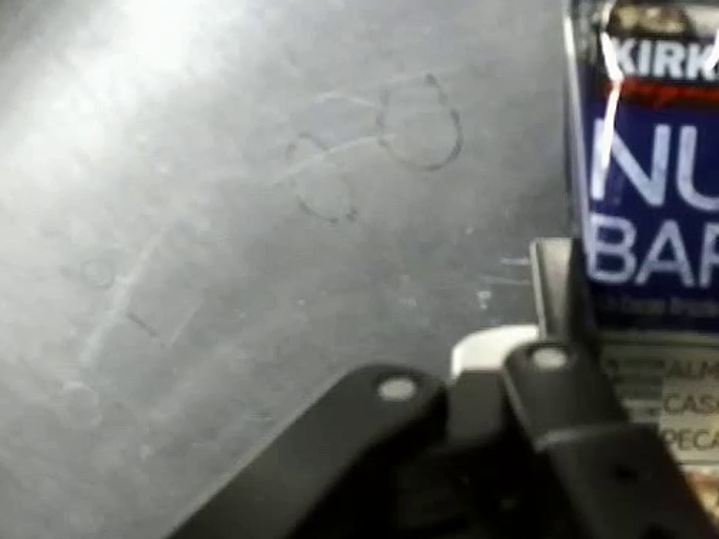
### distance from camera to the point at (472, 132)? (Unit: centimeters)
I'd say 18.1 cm.

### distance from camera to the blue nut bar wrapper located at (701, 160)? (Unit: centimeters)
I'd say 13.3 cm.

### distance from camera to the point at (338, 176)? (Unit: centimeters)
I'd say 19.3 cm.

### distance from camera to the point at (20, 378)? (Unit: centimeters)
I'd say 23.9 cm.

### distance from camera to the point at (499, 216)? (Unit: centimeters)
I'd say 18.7 cm.

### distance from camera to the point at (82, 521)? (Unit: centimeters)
I'd say 25.3 cm.

